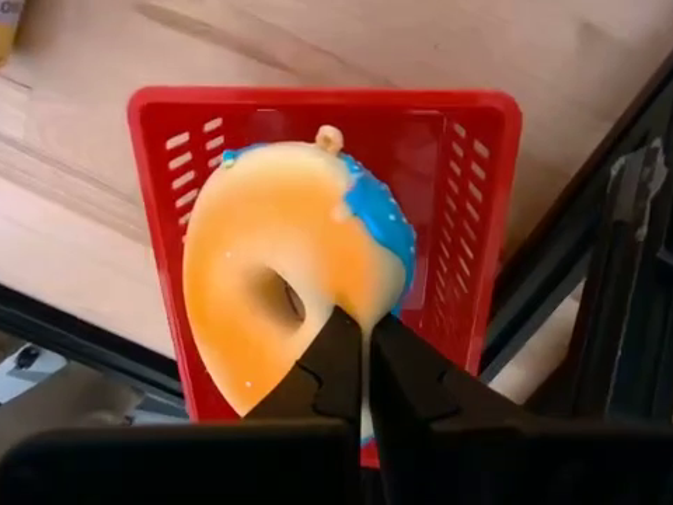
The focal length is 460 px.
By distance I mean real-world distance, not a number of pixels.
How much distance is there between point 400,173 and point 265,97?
78mm

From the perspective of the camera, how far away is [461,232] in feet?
0.51

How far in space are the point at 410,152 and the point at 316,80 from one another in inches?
1.82

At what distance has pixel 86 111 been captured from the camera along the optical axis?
0.19m

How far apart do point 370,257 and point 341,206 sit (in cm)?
1.3

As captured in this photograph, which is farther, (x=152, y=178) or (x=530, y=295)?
(x=530, y=295)

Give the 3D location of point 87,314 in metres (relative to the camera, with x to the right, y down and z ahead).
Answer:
(-0.139, 0.035, 0.249)

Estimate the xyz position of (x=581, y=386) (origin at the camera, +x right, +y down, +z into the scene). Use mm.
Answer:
(68, 37, 129)

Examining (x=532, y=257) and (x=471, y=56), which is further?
(x=532, y=257)

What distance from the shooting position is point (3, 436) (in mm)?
626

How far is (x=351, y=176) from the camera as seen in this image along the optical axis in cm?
10.3

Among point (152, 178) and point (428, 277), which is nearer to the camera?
point (152, 178)

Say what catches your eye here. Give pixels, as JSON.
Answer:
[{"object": "red mesh basket", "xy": [471, 167]}]

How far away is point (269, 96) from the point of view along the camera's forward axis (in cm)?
12.4

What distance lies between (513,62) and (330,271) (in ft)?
0.37

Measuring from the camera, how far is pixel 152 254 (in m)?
0.22

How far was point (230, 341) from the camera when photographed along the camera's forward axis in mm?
129

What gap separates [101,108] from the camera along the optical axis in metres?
0.19
